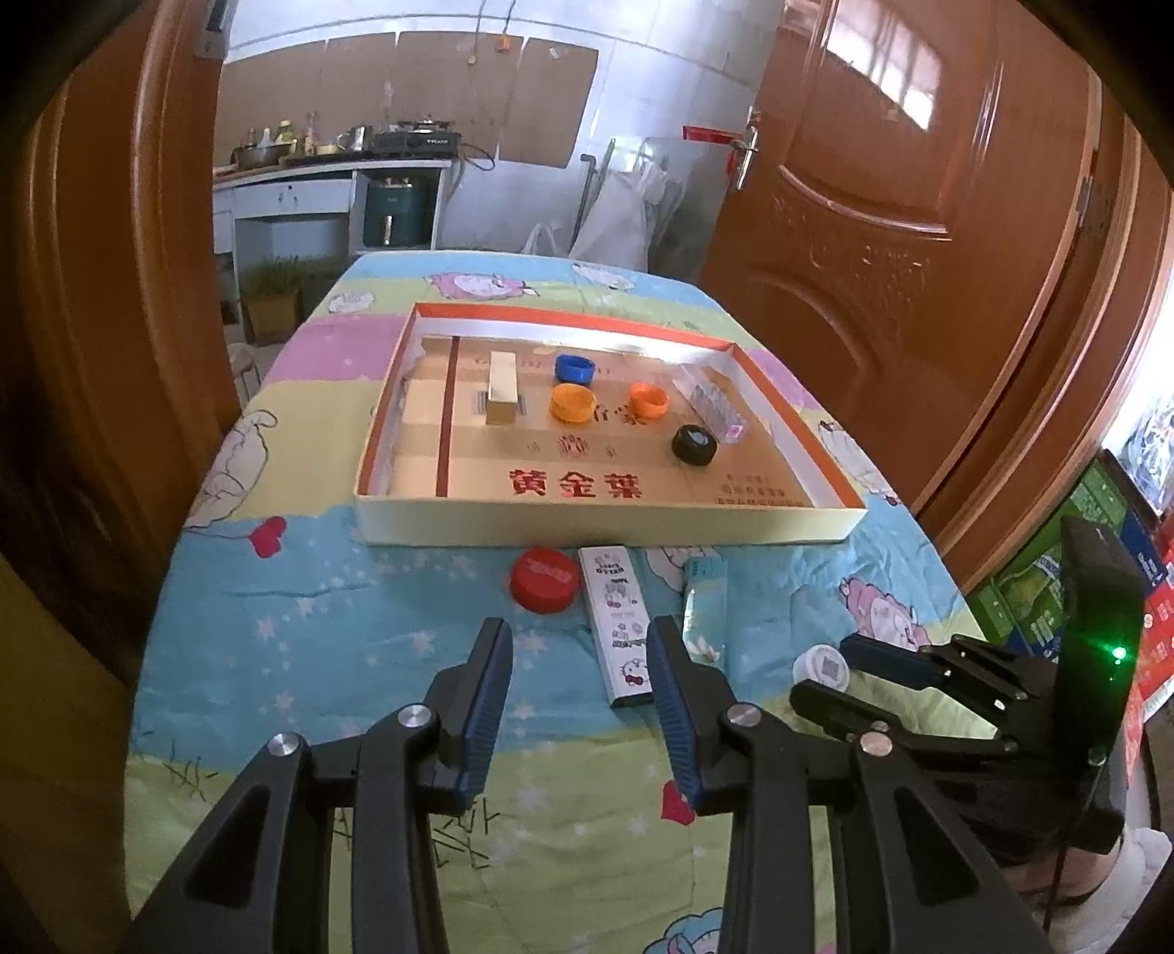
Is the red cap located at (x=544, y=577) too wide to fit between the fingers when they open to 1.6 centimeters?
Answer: yes
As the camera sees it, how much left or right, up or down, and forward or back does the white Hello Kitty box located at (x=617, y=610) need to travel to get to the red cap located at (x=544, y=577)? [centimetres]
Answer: 3 centimeters to the left, 1 centimeter up and 0 centimeters forward
